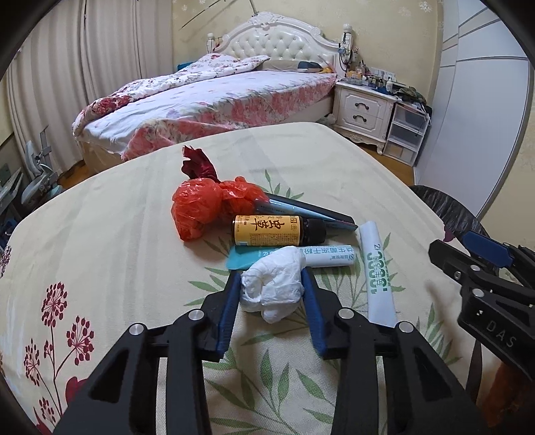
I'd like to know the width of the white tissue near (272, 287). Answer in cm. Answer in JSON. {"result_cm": 3.3}
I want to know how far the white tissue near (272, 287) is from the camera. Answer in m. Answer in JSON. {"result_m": 0.104}
